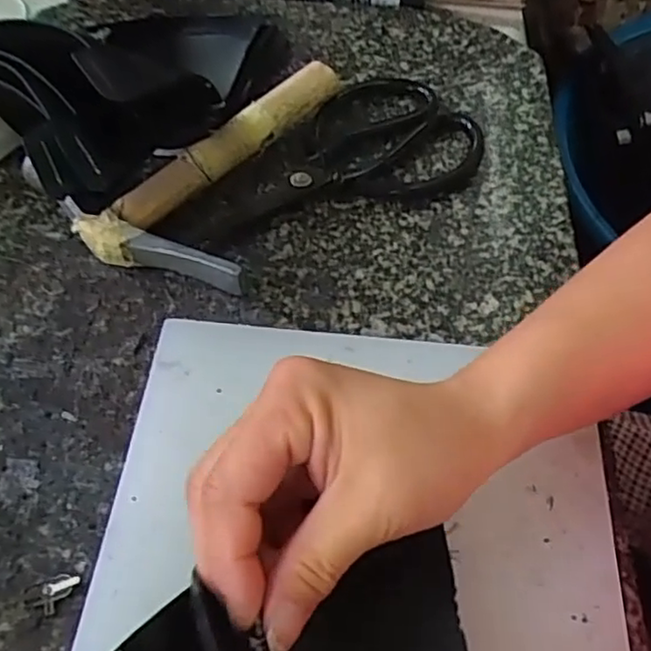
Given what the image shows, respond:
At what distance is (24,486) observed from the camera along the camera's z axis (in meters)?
0.28

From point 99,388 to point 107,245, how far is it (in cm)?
7.4

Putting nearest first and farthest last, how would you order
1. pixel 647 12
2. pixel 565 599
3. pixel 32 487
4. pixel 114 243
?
pixel 565 599 < pixel 32 487 < pixel 114 243 < pixel 647 12

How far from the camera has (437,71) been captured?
0.45 meters

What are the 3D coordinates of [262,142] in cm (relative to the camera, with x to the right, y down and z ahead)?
(-3.7, -10.8, 38.3)

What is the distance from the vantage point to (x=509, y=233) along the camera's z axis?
371mm

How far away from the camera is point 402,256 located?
1.179 feet

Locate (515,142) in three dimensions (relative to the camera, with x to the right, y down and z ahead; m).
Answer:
(0.121, -0.117, 0.415)

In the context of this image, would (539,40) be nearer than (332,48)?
No

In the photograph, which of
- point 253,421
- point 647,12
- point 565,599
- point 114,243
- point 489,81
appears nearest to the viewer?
point 253,421

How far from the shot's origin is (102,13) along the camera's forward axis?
0.49 metres

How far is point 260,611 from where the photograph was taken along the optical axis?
187 mm

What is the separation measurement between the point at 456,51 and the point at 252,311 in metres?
0.26

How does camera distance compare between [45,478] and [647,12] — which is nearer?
[45,478]

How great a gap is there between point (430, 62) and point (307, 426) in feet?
1.16

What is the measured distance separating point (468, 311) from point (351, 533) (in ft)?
0.58

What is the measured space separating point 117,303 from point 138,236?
0.118 feet

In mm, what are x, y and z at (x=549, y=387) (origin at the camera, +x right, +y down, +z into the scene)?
(77, 21, 223)

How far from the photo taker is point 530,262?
35.9cm

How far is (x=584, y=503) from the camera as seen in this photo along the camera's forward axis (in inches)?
10.15

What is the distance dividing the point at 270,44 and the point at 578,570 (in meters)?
0.38

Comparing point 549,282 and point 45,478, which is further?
point 549,282

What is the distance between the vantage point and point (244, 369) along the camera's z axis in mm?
287
